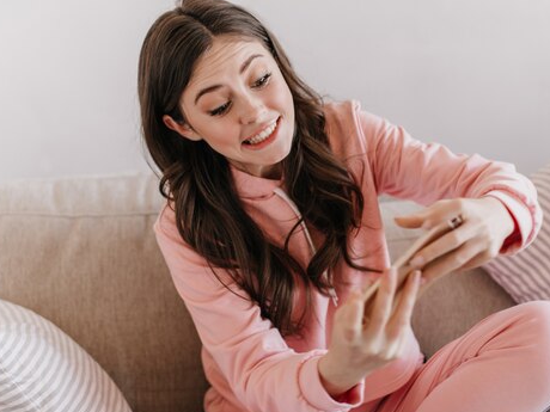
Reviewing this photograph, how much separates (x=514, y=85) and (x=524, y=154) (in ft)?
0.59

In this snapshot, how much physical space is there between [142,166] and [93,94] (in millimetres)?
211

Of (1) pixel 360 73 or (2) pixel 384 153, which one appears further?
(1) pixel 360 73

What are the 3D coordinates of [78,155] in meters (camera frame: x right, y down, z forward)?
(-0.47, -0.12, 1.88)

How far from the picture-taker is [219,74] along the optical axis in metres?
1.15

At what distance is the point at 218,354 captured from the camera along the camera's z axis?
4.26 ft

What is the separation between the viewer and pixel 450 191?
1.31 meters

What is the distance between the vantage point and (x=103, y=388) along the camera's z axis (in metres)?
1.36

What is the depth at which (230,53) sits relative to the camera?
1160 millimetres

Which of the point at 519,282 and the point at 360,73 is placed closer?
the point at 519,282

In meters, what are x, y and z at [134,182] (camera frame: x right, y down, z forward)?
(-0.29, -0.05, 1.63)

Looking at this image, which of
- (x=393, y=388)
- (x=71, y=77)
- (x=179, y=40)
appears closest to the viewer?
(x=179, y=40)

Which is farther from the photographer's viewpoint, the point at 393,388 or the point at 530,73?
the point at 530,73

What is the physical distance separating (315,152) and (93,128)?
2.39ft

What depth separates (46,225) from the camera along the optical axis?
1.53 metres

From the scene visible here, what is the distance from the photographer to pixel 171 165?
1318 millimetres

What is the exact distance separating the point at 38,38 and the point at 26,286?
0.59 meters

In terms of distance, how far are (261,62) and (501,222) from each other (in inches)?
16.3

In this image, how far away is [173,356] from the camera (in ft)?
4.96

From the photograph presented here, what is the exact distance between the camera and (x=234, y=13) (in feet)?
3.94

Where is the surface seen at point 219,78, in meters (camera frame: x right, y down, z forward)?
(-0.08, -0.18, 1.15)

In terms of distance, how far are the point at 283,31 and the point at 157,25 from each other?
0.61 metres

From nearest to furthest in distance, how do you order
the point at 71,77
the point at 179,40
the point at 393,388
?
the point at 179,40 < the point at 393,388 < the point at 71,77
